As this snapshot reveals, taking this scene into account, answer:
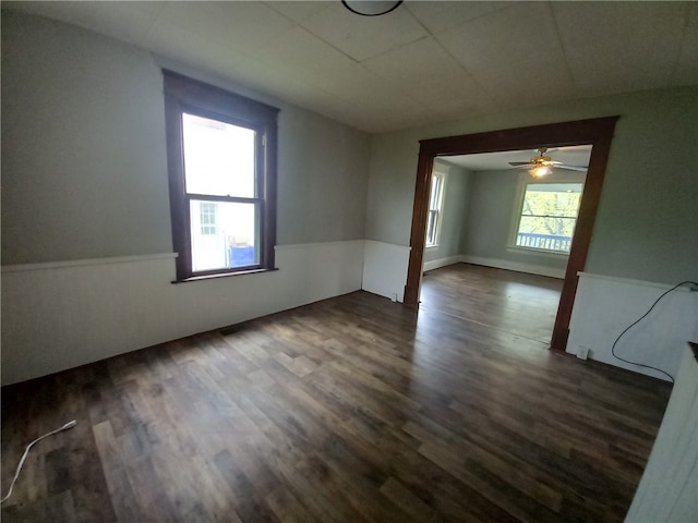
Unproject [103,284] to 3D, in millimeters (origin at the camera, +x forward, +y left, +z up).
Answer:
(2242, 2004, -191)

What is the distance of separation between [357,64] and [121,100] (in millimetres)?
1880

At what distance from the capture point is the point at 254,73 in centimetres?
251

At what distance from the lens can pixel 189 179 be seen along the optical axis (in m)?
2.62

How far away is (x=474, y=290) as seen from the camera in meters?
5.08

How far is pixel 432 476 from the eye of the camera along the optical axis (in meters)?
1.48

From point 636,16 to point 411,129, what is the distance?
252cm

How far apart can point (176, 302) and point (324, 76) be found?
253 cm

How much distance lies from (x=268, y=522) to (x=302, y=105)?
3.65m

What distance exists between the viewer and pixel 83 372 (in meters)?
2.16

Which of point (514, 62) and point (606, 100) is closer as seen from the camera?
point (514, 62)

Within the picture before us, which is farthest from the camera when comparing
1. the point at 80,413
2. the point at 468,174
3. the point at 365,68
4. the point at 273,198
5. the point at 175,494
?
the point at 468,174

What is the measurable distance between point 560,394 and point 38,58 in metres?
4.50

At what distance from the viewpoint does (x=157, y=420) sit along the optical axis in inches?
68.9

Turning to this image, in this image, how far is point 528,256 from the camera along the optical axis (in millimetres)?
6707

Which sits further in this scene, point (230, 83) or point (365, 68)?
point (230, 83)

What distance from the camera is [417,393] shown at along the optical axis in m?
2.14

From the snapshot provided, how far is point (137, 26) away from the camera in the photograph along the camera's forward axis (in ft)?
6.28

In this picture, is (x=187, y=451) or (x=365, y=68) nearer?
(x=187, y=451)

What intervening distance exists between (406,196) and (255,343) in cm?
283

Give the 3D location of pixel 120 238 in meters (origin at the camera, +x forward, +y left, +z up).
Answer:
(2.28, 1.89, 0.19)

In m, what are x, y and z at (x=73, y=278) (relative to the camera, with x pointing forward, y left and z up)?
(2.11, 2.11, -0.13)

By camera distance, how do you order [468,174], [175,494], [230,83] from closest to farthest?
[175,494] → [230,83] → [468,174]
